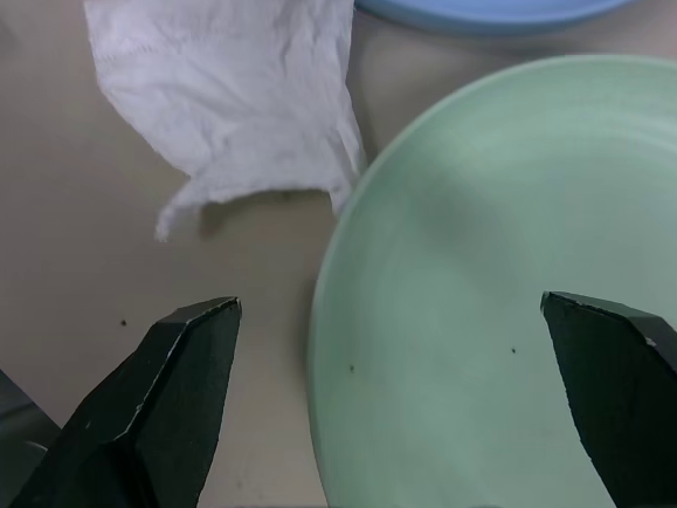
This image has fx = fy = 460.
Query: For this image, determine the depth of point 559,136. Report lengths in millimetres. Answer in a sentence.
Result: In this image, the depth of point 559,136 is roughly 163 mm.
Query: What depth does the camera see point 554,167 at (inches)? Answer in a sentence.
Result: In camera coordinates, point 554,167 has a depth of 6.4 in.
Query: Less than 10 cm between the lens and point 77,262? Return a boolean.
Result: false
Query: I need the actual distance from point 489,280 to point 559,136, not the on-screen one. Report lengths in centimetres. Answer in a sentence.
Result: A string stretched from point 489,280 to point 559,136 would measure 6.0 cm.
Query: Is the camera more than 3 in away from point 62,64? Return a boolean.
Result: true
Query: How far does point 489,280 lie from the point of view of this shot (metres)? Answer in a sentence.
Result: In this image, the depth of point 489,280 is roughly 0.149 m.
